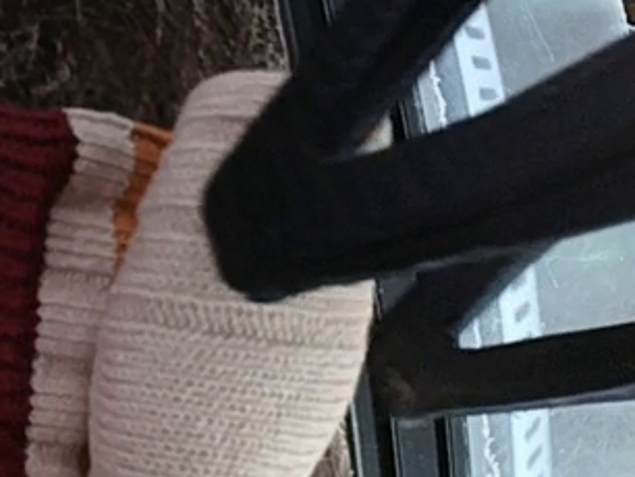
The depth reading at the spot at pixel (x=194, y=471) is 8.0 centimetres.
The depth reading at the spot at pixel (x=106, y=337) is 8.4 centimetres.
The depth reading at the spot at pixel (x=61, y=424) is 8.9 centimetres.
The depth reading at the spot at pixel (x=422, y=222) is 6.9 centimetres.
